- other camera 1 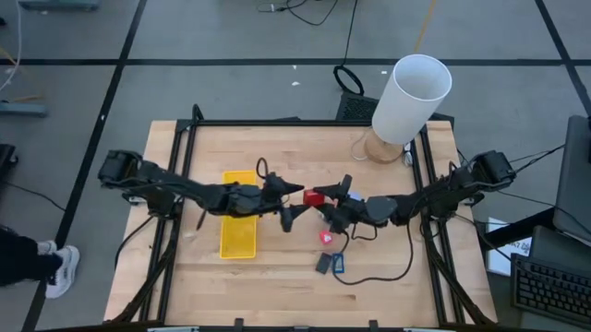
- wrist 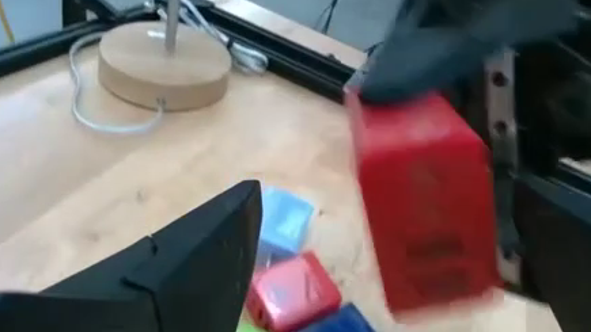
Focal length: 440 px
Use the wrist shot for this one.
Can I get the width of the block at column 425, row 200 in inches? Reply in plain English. Approximately 1.1 inches.
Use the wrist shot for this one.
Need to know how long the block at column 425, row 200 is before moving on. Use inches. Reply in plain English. 2.0 inches end to end.
